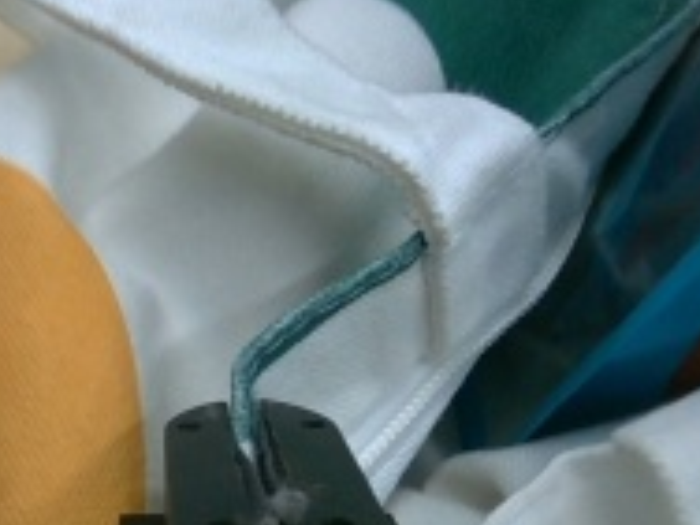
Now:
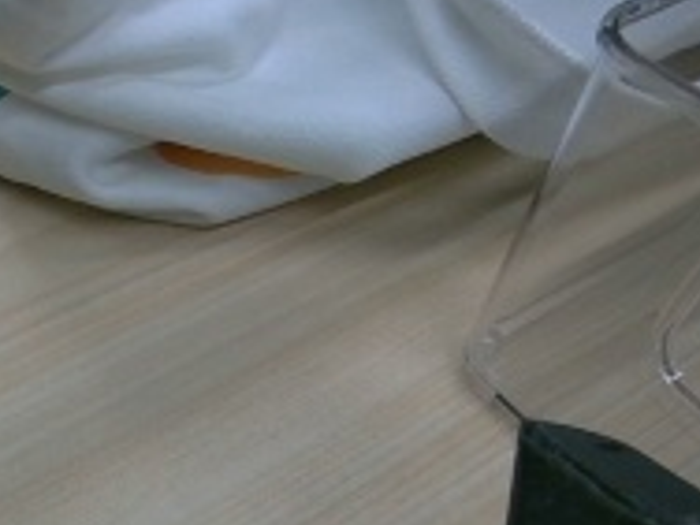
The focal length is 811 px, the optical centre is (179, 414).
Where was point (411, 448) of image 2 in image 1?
out of view
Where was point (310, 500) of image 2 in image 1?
out of view
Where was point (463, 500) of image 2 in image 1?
out of view
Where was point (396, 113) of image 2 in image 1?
out of view
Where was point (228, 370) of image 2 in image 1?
out of view
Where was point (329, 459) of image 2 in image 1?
out of view
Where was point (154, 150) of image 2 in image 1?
out of view
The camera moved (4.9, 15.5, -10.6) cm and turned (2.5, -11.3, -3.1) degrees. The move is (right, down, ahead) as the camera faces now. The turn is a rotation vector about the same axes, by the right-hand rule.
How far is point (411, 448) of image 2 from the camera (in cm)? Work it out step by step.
Same point in image 1: out of view, so can't triangulate
Depth ≈ 17.0 cm
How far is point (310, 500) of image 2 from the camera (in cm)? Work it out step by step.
Same point in image 1: out of view, so can't triangulate
Depth ≈ 16.3 cm
